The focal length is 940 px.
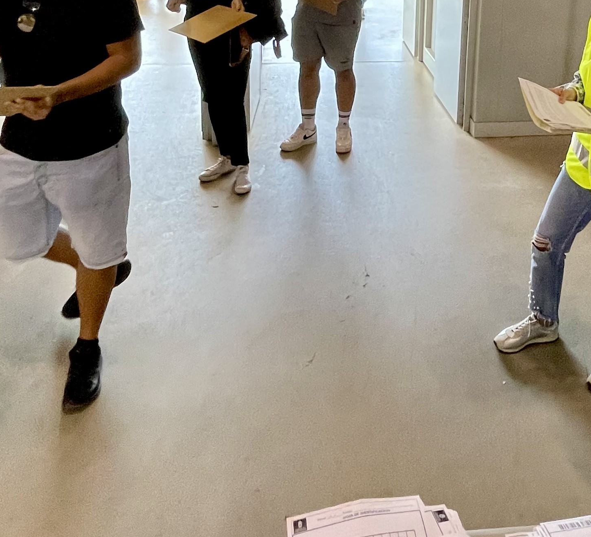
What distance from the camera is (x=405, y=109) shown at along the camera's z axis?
6.36 metres

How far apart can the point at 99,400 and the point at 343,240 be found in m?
1.57

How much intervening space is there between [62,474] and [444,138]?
369 cm

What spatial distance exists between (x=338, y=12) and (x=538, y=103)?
9.40ft

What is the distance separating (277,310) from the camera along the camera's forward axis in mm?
3613

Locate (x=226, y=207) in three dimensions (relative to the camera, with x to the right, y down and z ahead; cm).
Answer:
(-33, -30, 464)

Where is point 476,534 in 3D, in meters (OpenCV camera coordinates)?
(0.28, 0.41, 1.42)

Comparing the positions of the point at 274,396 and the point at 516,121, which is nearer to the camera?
the point at 274,396

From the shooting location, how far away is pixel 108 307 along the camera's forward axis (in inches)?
145

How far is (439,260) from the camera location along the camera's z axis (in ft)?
13.2

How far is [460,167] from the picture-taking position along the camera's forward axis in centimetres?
523

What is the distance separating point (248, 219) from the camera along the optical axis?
450 centimetres

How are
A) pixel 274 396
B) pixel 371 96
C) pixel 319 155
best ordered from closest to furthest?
1. pixel 274 396
2. pixel 319 155
3. pixel 371 96

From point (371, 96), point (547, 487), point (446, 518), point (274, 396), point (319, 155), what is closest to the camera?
point (446, 518)

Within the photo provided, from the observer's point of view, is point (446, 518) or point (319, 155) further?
point (319, 155)

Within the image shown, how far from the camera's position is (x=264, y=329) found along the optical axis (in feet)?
11.4

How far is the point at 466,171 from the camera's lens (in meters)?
5.17

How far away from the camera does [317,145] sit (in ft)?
18.6

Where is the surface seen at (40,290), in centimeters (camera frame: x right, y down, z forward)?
(-98, 8, 378)

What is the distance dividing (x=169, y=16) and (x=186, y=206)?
5.71 metres

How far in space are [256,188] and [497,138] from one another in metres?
1.76

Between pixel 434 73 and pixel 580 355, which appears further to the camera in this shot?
pixel 434 73

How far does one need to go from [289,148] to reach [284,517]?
10.8 feet
